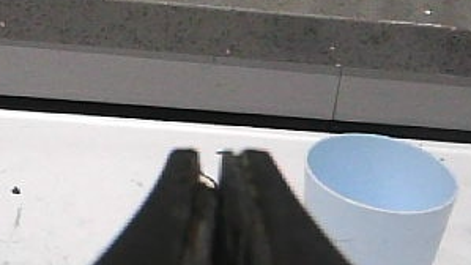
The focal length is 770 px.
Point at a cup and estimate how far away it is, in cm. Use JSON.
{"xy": [381, 215], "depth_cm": 35.6}
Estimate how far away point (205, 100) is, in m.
0.602
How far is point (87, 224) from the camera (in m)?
0.459
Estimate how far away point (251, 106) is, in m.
0.605
